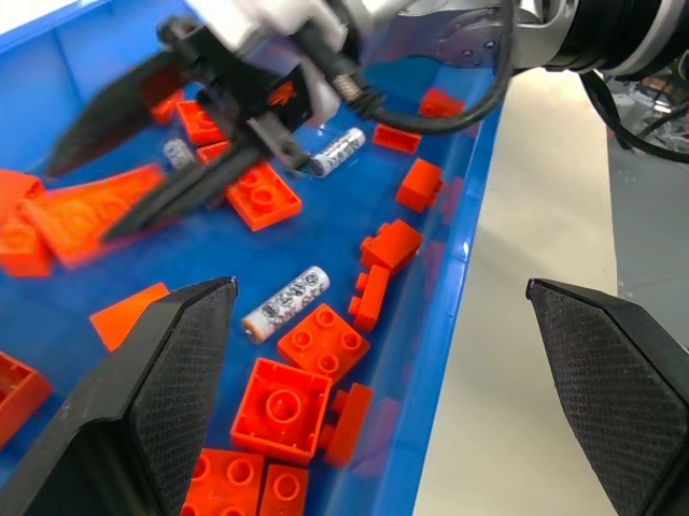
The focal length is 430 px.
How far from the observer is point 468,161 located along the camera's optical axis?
21.1cm

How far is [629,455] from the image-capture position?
2.56 inches

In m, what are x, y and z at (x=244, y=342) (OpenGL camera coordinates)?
(-0.044, -0.035, -0.188)

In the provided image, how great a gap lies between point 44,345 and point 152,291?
0.05 meters

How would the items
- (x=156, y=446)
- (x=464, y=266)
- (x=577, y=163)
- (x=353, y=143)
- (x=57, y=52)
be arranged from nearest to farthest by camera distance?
(x=156, y=446) < (x=464, y=266) < (x=57, y=52) < (x=353, y=143) < (x=577, y=163)

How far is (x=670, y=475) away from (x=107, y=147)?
20.9 cm

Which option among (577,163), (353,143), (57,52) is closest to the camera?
(57,52)

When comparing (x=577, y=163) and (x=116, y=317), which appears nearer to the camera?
(x=116, y=317)

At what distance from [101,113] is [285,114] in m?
0.08

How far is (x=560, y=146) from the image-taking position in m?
0.35

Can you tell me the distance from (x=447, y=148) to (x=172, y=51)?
7.39 inches

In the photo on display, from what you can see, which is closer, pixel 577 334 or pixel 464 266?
pixel 577 334

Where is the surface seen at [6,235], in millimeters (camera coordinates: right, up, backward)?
(-139, 12, -172)

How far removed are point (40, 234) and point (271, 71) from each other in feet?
0.39

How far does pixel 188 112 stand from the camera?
25.0 cm

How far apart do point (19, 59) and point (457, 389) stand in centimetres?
24.9

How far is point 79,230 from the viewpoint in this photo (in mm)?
177

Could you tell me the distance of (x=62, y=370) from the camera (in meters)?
0.17

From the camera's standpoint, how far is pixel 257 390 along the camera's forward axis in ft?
0.52

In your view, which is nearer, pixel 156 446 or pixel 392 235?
pixel 156 446

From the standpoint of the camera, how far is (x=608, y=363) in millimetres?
71

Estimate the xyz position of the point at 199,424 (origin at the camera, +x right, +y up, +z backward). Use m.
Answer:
(-0.027, -0.029, -0.077)

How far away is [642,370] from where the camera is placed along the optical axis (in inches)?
2.50
